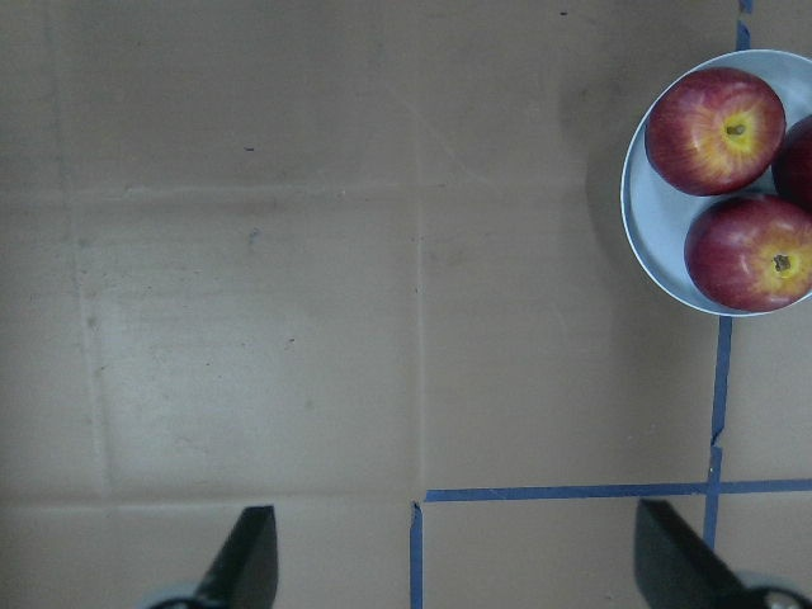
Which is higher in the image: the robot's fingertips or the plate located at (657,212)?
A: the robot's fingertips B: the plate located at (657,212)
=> B
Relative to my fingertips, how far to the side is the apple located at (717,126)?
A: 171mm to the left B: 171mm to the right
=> B
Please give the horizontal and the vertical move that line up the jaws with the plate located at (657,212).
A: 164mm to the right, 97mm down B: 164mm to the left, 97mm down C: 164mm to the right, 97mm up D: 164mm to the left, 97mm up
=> C
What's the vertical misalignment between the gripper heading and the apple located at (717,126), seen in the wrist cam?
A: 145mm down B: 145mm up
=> B
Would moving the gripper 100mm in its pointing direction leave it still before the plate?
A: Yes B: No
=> A
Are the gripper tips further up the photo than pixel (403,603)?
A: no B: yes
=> B
